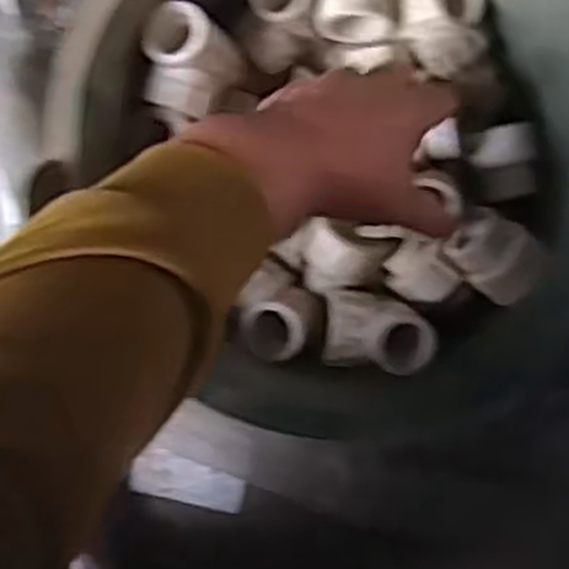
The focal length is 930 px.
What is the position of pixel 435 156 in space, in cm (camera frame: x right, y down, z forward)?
(8.2, -7.0, 50.0)

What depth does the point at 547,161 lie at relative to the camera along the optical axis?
51.2cm

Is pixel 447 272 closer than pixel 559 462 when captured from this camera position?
Yes

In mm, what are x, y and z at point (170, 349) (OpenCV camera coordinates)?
(-37, 21, 310)

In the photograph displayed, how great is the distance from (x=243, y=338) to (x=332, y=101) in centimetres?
15.4

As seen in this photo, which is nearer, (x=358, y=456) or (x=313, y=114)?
(x=313, y=114)

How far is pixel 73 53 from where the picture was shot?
17.73 inches

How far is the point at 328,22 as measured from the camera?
0.512 m

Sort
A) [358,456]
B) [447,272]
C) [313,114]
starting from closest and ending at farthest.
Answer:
[313,114], [447,272], [358,456]

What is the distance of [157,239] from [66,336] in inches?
2.09

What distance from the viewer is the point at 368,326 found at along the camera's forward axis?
48.2cm

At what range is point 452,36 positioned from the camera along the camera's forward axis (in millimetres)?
501

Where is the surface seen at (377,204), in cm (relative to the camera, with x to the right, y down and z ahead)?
(3.9, -3.3, 38.5)

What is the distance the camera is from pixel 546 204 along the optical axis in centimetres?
50.9

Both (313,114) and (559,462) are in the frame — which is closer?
(313,114)

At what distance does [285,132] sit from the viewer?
363mm

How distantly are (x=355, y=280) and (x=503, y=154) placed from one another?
4.34 inches

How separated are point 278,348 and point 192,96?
0.458 ft

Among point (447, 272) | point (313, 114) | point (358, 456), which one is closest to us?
point (313, 114)

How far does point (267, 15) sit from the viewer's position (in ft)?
1.651

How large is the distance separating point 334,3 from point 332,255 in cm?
13.9

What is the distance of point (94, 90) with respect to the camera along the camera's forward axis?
46.0 cm

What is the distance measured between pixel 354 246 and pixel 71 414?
25.0 centimetres
